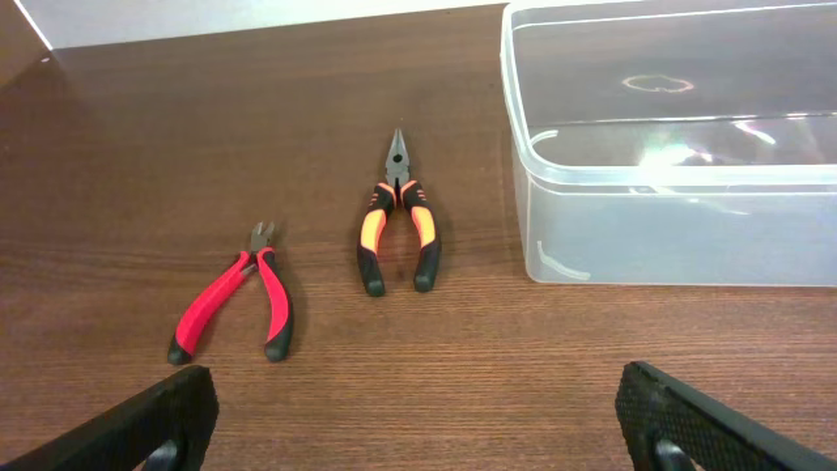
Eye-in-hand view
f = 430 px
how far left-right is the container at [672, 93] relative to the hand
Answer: Estimate: 0.19 m right.
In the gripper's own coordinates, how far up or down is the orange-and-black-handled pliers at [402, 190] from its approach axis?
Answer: It's 0.03 m down in the gripper's frame.
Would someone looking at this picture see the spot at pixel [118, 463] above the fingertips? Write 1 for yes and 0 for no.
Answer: 0.
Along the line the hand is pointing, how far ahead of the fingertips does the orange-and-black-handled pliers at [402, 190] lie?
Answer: Approx. 0.22 m.
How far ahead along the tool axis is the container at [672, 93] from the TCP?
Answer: 0.26 m.
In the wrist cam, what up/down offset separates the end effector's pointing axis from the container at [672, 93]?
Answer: Moving 0.03 m up aligns it.
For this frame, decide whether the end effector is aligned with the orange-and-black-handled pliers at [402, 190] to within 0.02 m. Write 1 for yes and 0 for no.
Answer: 0
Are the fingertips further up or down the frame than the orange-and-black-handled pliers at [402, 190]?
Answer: In the frame, the fingertips appear further down.
